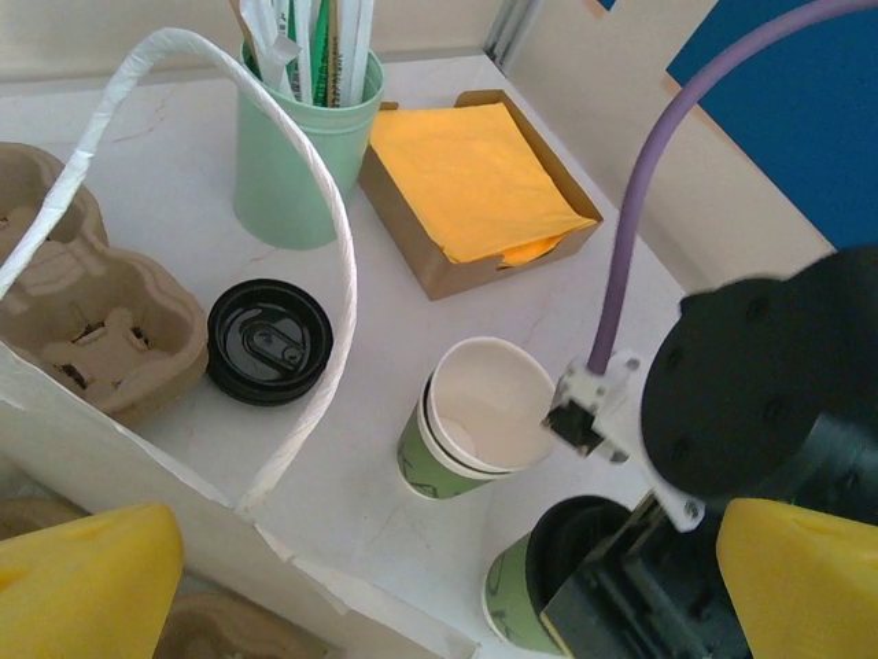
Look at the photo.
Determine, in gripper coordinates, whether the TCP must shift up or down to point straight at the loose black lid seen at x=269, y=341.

down

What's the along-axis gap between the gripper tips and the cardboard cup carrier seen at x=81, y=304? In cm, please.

about 24.4cm

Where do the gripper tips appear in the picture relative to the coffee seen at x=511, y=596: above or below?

above

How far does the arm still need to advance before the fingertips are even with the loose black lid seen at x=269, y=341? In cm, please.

about 28.8cm

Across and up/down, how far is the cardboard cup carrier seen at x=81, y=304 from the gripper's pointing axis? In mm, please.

left 232mm, down 62mm

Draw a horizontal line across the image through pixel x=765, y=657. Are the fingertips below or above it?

above

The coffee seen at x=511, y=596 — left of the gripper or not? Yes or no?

no

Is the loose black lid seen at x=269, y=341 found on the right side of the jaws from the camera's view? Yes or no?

no

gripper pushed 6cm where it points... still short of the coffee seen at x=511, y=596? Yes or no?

yes

